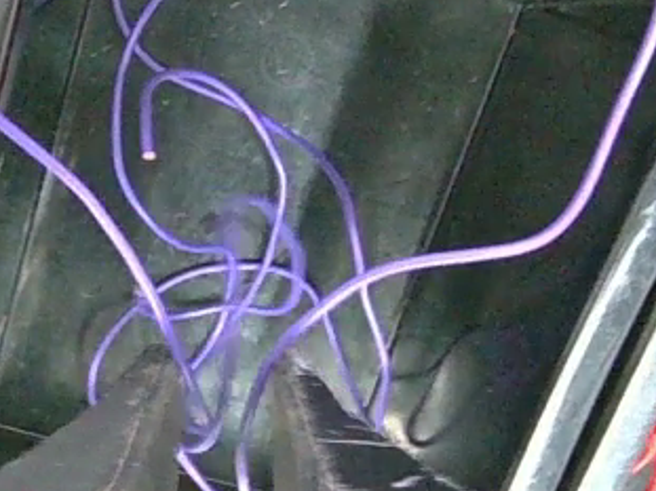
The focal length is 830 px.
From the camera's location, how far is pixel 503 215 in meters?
0.18

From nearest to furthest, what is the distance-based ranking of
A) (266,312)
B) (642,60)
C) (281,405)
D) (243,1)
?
(281,405), (642,60), (243,1), (266,312)

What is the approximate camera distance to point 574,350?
0.15 meters

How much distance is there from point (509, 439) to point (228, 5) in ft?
0.37

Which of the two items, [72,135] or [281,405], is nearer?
[281,405]

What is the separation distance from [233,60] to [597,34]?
8.0cm

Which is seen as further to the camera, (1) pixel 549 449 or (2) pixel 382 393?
(2) pixel 382 393

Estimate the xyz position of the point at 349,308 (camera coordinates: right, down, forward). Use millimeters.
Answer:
(5, 16, 217)

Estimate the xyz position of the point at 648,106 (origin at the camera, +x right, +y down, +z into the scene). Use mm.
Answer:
(52, -23, 143)

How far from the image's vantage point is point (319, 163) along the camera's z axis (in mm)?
206

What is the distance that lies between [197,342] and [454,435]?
2.85 inches

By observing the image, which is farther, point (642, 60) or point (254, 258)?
point (254, 258)

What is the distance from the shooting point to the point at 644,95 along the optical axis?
0.14m

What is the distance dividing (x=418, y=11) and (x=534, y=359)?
0.09 meters

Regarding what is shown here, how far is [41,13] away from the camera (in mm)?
185

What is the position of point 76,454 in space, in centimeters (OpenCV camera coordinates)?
(-2.8, 2.4, 9.0)

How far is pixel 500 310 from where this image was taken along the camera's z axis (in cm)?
17.3

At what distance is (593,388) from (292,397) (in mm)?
60

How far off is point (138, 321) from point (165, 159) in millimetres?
43

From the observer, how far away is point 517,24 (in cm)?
20.5

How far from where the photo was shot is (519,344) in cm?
16.1

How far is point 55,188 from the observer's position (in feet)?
0.65

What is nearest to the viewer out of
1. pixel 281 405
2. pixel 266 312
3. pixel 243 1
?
pixel 281 405
